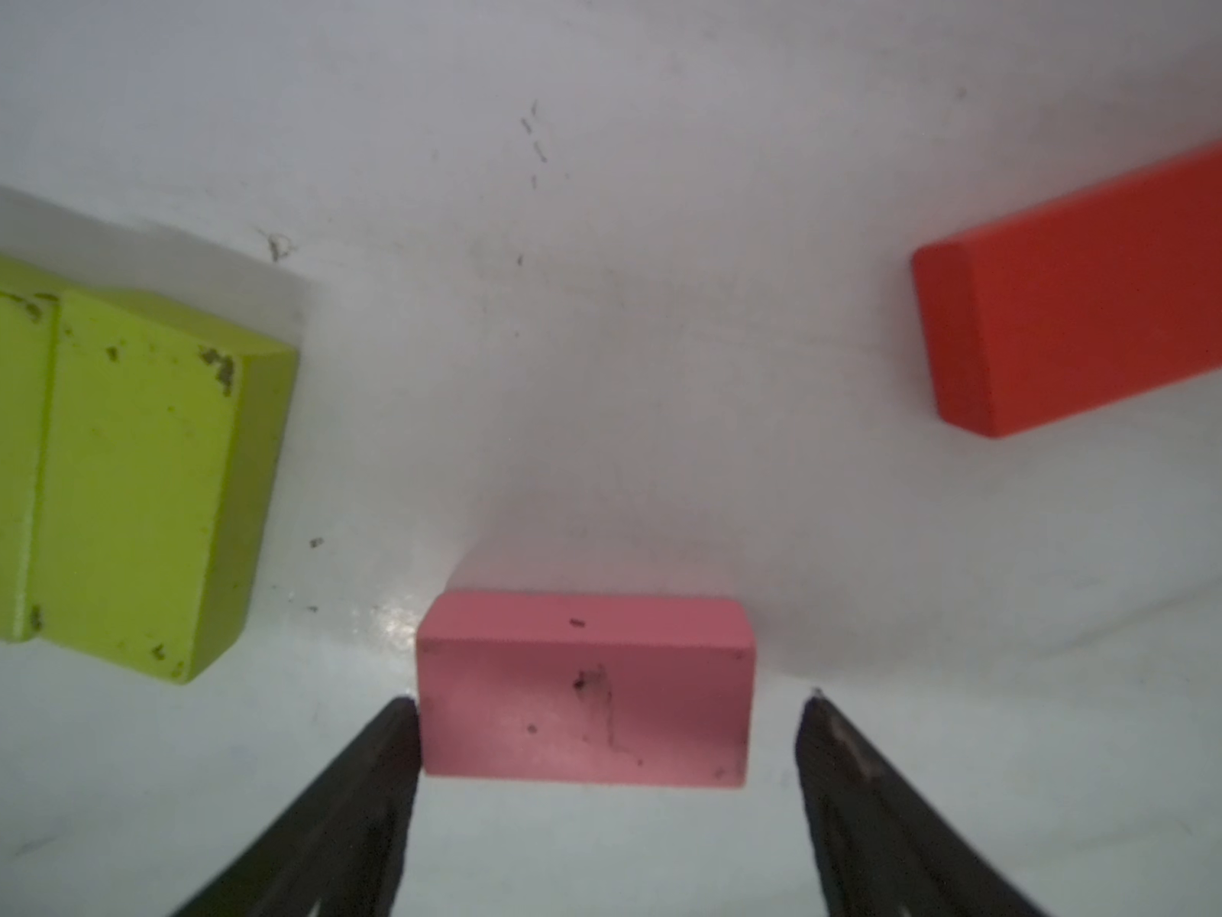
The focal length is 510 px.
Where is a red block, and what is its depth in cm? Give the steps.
Pixel: (1145, 277)
Edges: (1121, 176), (1187, 378)
Size in the image = sqrt((1187 - 1121)**2 + (378 - 176)**2) = 213 px
True size ~ 3.1 cm
Distance from the camera = focal length * true size / size in the image = 510 * 3.1 / 213 = 7.4 cm
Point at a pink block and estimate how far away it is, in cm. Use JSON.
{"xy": [583, 689], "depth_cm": 8.8}
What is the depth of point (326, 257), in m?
0.09
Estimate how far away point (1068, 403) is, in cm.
7.9
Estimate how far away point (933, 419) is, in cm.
9.5
